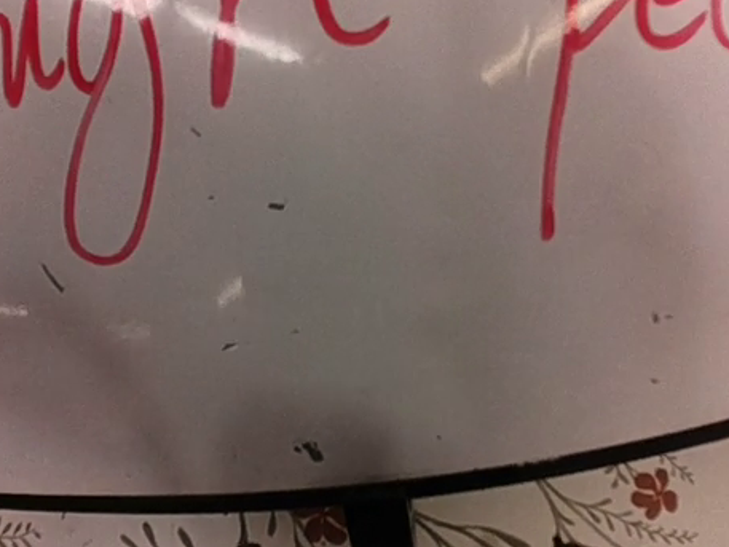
The camera is separated from the point at [669, 461] by 12.8 cm.
The depth offset of the point at [27, 461] relative to the point at [713, 85] is 3.4 cm.
The point at [279, 62] and the point at [211, 98] sit about 1.2 cm from each other.
